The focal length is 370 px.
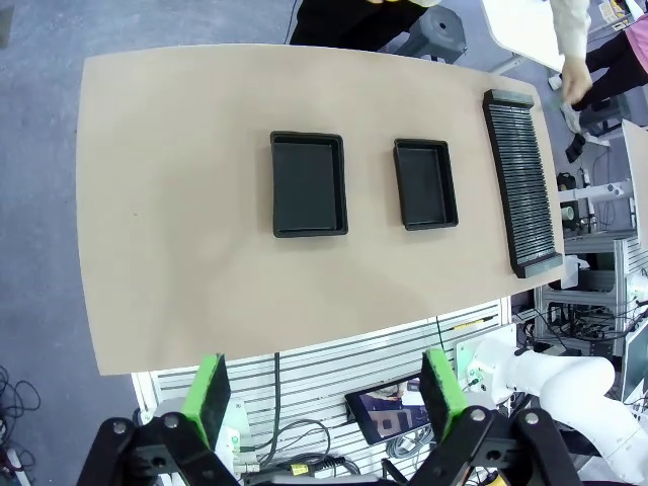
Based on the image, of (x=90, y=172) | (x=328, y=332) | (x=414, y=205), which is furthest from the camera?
(x=414, y=205)

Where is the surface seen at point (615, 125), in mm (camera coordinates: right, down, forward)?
(2562, -1079, 2332)

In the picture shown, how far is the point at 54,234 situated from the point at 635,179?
2543mm

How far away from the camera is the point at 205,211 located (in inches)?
24.01

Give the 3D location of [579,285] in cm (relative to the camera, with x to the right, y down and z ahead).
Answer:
(165.8, 24.2, 194.8)

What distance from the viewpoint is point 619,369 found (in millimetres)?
1360

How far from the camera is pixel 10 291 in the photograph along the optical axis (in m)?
1.12

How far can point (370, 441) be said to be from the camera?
2.371ft

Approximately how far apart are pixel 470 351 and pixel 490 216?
0.39 m

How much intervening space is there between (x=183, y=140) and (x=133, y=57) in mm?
209

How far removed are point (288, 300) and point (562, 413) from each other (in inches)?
24.82

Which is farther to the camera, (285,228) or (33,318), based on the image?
(33,318)

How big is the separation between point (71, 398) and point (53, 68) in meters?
1.47

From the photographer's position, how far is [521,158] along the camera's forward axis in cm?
84.6

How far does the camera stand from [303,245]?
668 millimetres

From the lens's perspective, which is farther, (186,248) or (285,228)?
(285,228)

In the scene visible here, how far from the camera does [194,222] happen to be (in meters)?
0.60

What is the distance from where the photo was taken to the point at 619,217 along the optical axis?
2639 millimetres

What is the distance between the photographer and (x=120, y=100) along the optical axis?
1.823 feet

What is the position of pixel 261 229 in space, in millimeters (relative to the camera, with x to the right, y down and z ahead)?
(-111, -33, 643)

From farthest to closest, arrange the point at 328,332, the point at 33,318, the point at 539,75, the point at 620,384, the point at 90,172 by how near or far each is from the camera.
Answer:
the point at 539,75 > the point at 620,384 > the point at 33,318 > the point at 328,332 > the point at 90,172

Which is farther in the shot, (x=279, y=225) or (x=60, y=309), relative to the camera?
(x=60, y=309)

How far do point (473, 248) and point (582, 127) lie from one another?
260.1 centimetres
